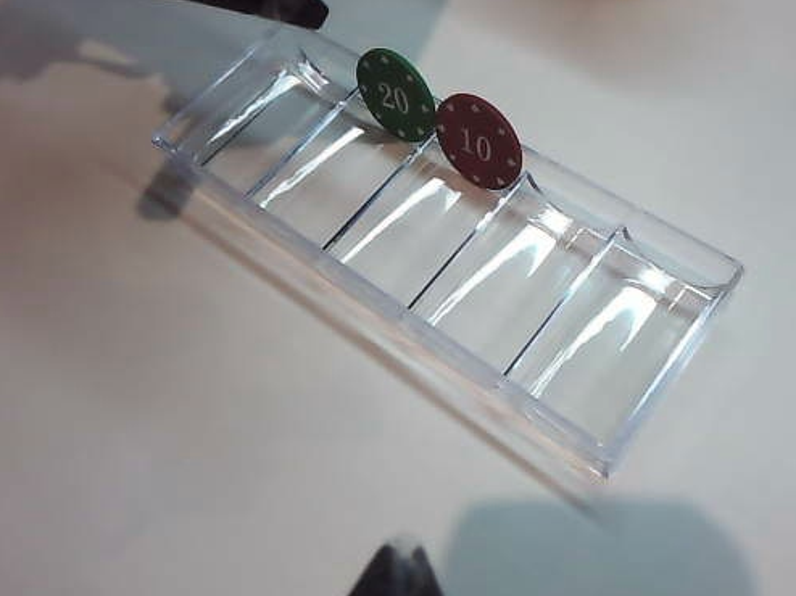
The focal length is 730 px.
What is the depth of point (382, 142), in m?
0.296
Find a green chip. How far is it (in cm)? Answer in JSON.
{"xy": [393, 89], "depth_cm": 27.3}
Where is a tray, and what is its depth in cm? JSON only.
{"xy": [566, 302], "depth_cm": 25.3}
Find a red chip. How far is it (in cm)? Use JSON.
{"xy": [480, 144], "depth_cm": 26.0}
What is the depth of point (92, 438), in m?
0.250
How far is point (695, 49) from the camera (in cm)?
30.1
